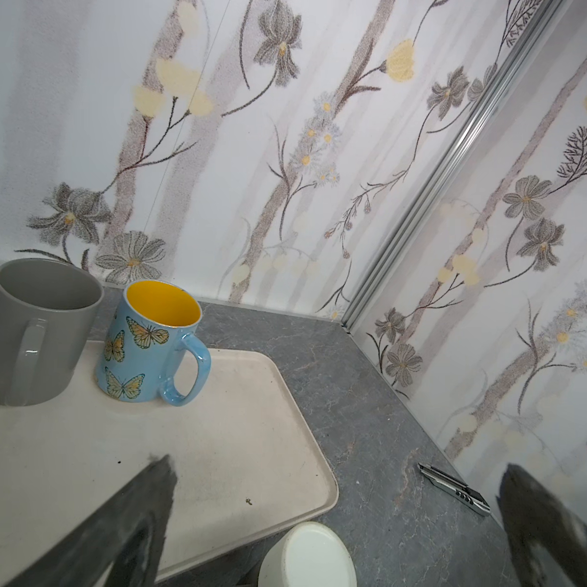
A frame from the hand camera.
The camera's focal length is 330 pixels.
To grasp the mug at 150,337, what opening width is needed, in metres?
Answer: 0.111m
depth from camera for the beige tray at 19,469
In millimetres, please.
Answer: 278mm
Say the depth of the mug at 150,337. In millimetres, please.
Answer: 347mm
